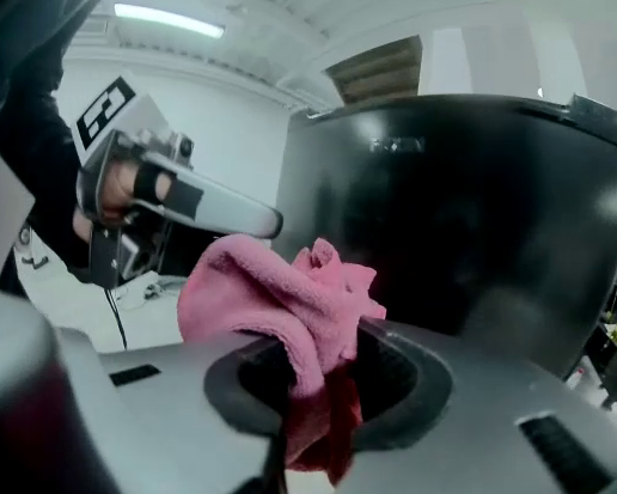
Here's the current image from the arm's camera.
**What is the distance between the camera and the spot at pixel (278, 153)? No need to be exact.**
around 3.2 meters

**how far is it the spot at pixel (267, 127) to the spot at pixel (454, 79)
No need to be exact.**
around 3.0 meters

**How far away does the spot at pixel (237, 158) sit from the point where this was shot? No need to be exact.**
around 2.8 meters

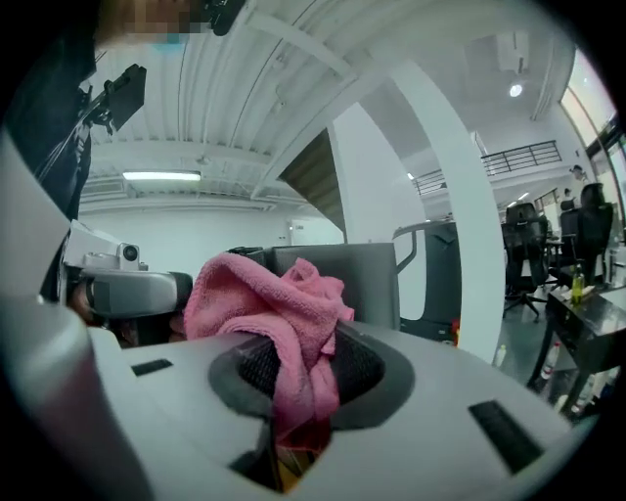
**What is the distance between the camera and the spot at pixel (358, 180)? No need to be exact.**
around 1.5 meters

**how far is it the spot at pixel (265, 126) to the spot at pixel (239, 286)
No need to be exact.**
around 2.3 meters

**How far away does the spot at pixel (180, 203) sit from the point where this was shot? No need to be exact.**
around 2.3 meters

